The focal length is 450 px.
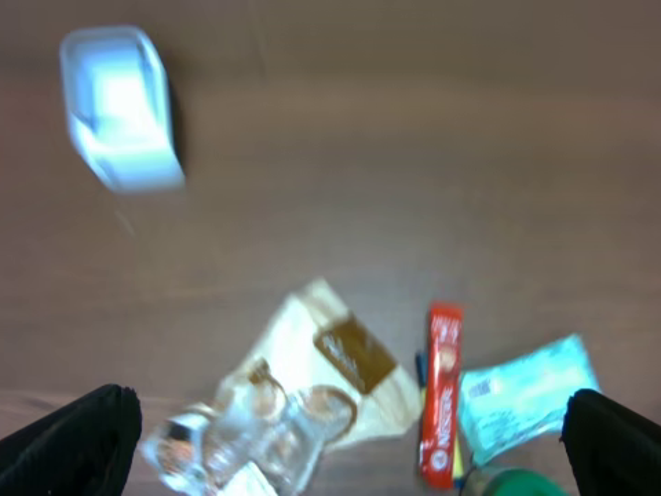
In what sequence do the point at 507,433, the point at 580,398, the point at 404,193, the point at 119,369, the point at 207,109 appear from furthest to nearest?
the point at 207,109
the point at 404,193
the point at 119,369
the point at 507,433
the point at 580,398

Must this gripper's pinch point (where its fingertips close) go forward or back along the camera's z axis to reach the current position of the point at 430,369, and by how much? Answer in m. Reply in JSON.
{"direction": "forward", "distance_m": 0.310}

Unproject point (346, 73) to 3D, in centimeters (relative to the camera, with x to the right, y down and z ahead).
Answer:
(2.0, -21.0, 53.7)

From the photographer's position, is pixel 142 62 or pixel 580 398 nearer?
pixel 580 398

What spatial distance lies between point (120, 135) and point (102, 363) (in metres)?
0.23

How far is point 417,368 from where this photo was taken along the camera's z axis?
42.7cm

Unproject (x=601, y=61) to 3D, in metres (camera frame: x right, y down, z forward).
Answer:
(0.306, -0.211, 0.486)

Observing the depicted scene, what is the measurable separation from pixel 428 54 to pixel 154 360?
1.435 ft

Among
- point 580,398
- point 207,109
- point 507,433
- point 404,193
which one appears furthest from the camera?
point 207,109

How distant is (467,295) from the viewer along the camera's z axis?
0.45 meters

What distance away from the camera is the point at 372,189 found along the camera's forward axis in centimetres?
50.2

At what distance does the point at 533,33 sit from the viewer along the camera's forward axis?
1.513ft

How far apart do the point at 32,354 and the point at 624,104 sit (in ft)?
2.36

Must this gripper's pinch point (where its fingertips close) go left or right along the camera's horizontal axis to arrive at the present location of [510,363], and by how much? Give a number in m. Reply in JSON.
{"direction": "right", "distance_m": 0.162}

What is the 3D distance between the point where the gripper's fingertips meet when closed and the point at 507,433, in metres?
0.35

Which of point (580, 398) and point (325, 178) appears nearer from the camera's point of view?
point (580, 398)

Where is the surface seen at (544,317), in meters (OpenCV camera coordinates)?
(0.216, 0.070, 0.439)

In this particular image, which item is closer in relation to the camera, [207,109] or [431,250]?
[431,250]

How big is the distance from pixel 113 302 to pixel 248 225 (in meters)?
0.16

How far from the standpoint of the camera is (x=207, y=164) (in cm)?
52.5

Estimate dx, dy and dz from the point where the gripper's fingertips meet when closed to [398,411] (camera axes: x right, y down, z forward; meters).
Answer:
(0.058, 0.115, 0.312)

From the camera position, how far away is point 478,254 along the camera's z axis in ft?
1.53

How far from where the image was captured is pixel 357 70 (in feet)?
1.75

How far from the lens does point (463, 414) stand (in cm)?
40.2

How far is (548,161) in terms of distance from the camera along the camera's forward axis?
50.3 centimetres

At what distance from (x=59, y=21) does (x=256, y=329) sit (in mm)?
404

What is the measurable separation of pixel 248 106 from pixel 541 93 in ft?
1.19
